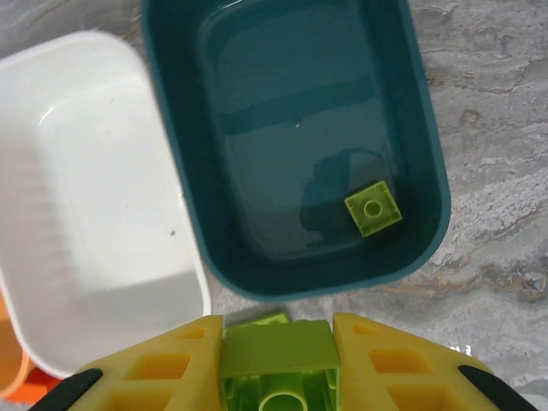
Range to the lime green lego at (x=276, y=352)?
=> 7.9 centimeters.
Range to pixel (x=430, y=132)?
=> 19.6 centimeters.
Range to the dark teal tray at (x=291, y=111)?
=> 27.2 centimeters.
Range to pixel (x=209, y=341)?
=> 7.5 centimeters.
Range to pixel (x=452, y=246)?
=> 26.3 centimeters.
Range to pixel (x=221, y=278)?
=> 22.8 centimeters.
